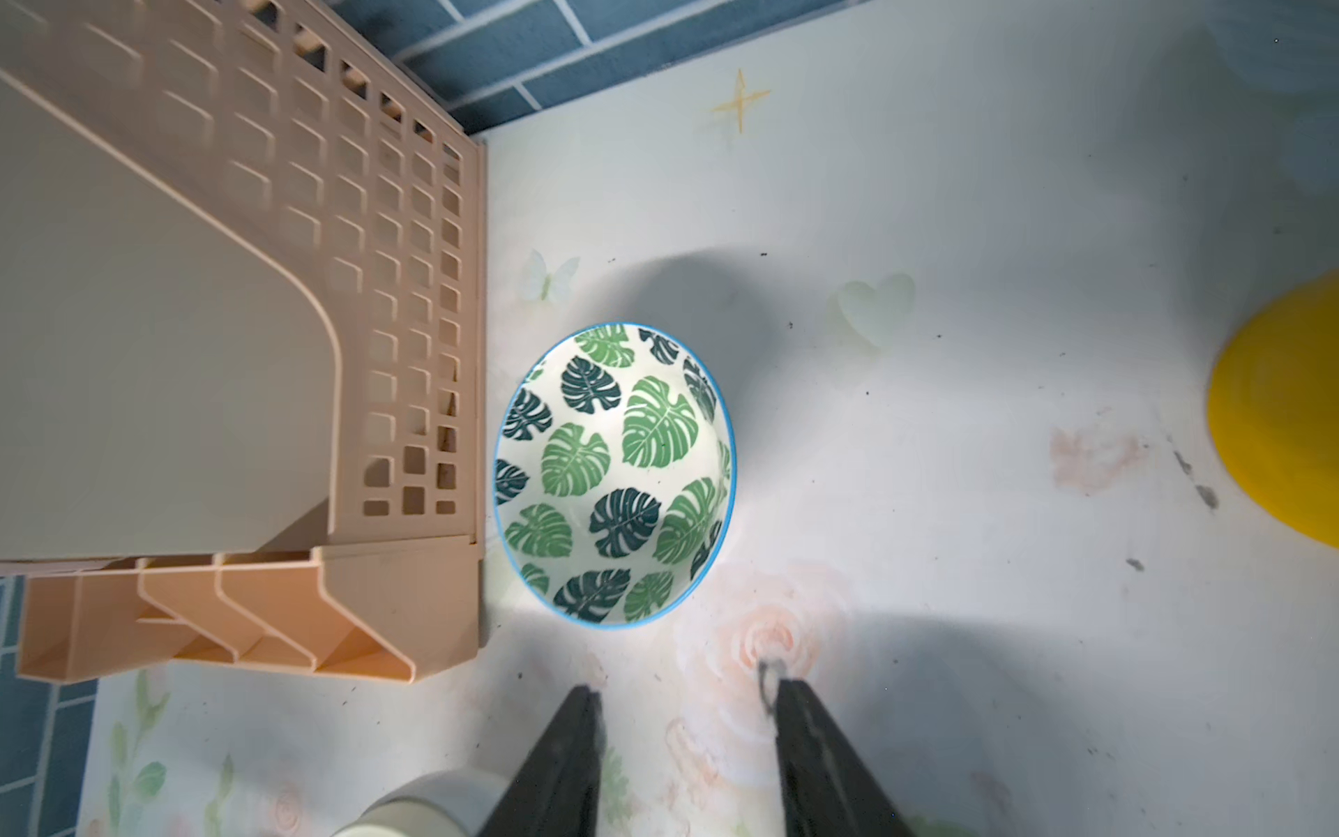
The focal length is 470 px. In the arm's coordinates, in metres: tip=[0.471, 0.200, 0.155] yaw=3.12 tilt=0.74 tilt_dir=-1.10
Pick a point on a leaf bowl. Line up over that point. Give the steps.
Leaf bowl: pixel (614, 475)
Where the gripper would land: (797, 600)
Offset right in the image ≈ -0.095 m
Offset up in the image ≈ 0.057 m
Image right, in the arm's axes = (cos(yaw), sin(yaw)) = (cos(3.12), sin(3.12)) = (-1.000, 0.022)
Image up, in the arm's axes = (-sin(yaw), cos(yaw)) = (-0.022, -1.000)
Move = offset right × image right + offset up × image up = -0.095 × (-1.000, 0.022) + 0.057 × (-0.022, -1.000) = (0.094, -0.059) m
Target = tip + move = (0.471, 0.200) + (0.094, -0.059) = (0.565, 0.141) m
Length of the move = √(0.094² + (-0.059)²) = 0.111 m
Lined up before moving (within 0.02 m)? 0.111 ≥ 0.02, so no
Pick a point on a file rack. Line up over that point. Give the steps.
File rack: pixel (406, 290)
Where the gripper would land: (797, 600)
Offset right in the image ≈ -0.199 m
Offset up in the image ≈ 0.151 m
Image right, in the arm's axes = (cos(yaw), sin(yaw)) = (cos(3.12), sin(3.12)) = (-1.000, 0.022)
Image up, in the arm's axes = (-sin(yaw), cos(yaw)) = (-0.022, -1.000)
Move = offset right × image right + offset up × image up = -0.199 × (-1.000, 0.022) + 0.151 × (-0.022, -1.000) = (0.196, -0.155) m
Target = tip + move = (0.471, 0.200) + (0.196, -0.155) = (0.667, 0.045) m
Length of the move = √(0.196² + (-0.155)²) = 0.250 m
Lined up before moving (within 0.02 m)? 0.250 ≥ 0.02, so no
